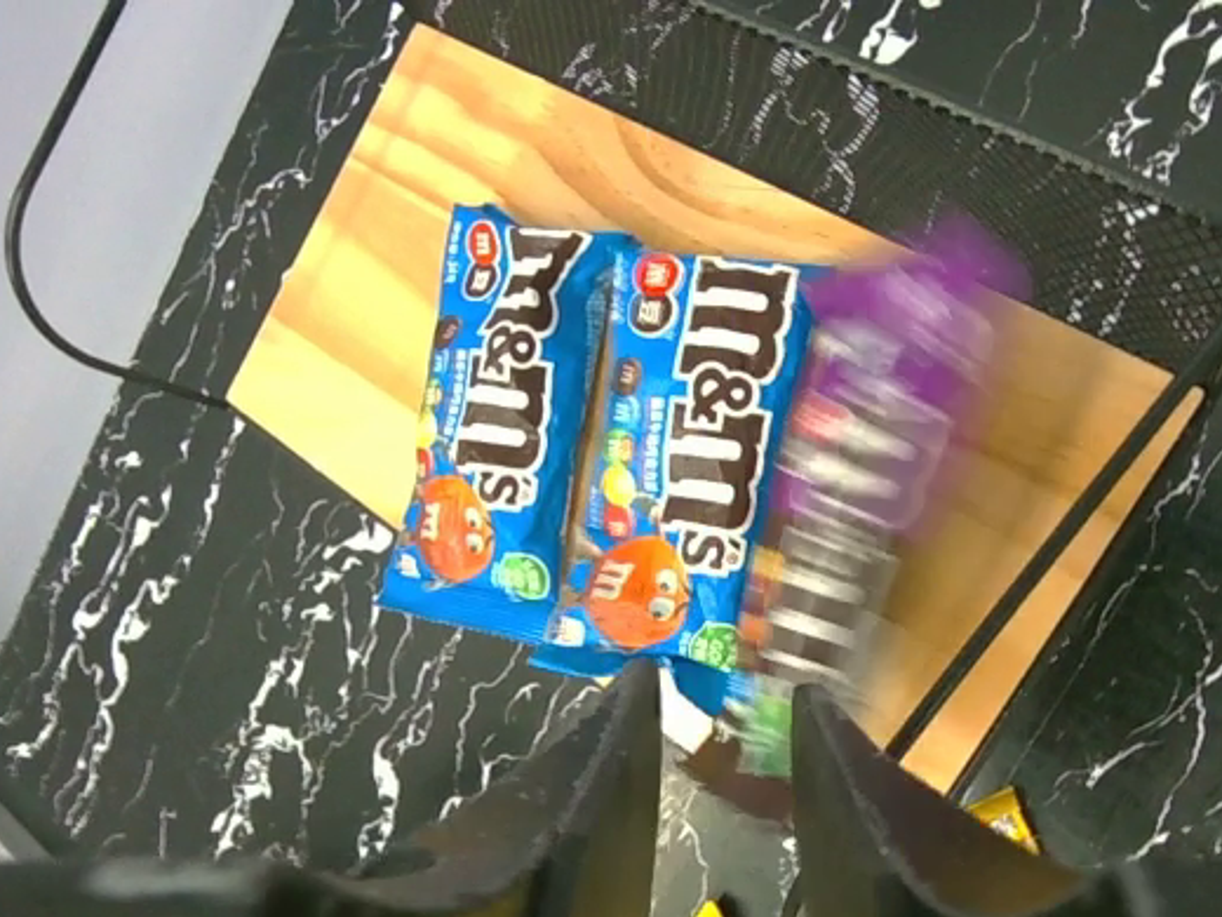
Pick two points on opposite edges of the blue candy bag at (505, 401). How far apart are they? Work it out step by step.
Real size ≈ 11.7 cm
Opposite edges: (459, 624), (541, 228)
Size in pixels = sqrt((541 - 459)^2 + (624 - 228)^2) = 404 px
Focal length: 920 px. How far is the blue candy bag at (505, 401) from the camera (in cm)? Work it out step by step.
Depth = focal length * real size / size in pixels = 920 * 11.7 / 404 = 26.6 cm
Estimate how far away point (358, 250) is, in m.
0.315
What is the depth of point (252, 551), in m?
0.547
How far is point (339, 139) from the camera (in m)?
0.543
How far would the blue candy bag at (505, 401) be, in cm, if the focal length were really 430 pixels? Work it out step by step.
Depth = focal length * real size / size in pixels = 430 * 11.7 / 404 = 12.5 cm
